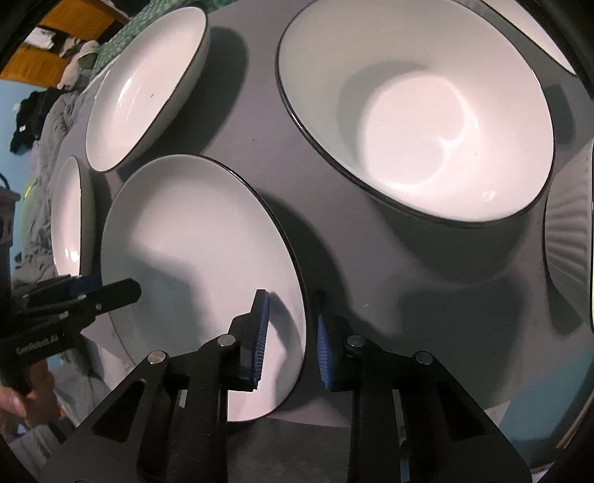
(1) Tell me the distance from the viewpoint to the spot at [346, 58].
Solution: The spot at [346, 58] sits about 9.7 centimeters away.
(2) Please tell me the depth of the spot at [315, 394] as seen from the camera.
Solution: It's about 13.5 centimeters away.
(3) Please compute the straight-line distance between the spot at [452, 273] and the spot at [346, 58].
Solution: Around 13.6 centimeters, point to point.
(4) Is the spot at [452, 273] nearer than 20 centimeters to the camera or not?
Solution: yes
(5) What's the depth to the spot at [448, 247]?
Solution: I'd estimate 10.5 centimeters.
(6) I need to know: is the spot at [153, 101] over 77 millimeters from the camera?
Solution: yes
